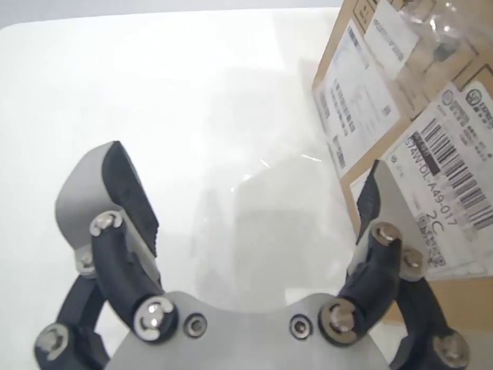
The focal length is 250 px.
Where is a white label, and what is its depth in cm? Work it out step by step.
Position in the image: (392, 39)
Endpoints: (372, 51), (406, 23)
Size in pixels = sqrt((406 - 372)^2 + (51 - 23)^2) = 44 px
True size: about 3.0 cm
Depth = focal length * true size / size in pixels = 250 * 3.0 / 44 = 17.0 cm
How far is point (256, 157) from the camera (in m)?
0.240
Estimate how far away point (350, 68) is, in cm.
20.8
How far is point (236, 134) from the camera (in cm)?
25.1
